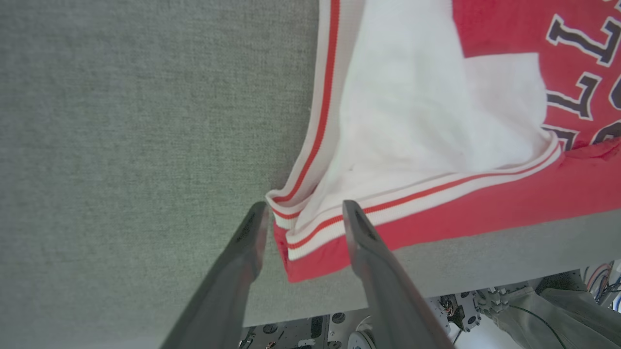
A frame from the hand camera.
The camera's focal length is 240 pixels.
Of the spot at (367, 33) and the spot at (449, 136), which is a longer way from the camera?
spot at (449, 136)
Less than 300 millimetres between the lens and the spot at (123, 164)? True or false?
True.
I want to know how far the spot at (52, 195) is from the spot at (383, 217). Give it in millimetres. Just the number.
180
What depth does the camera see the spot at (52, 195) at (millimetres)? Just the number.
108
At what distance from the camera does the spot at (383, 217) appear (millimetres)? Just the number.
157
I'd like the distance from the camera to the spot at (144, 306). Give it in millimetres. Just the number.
144
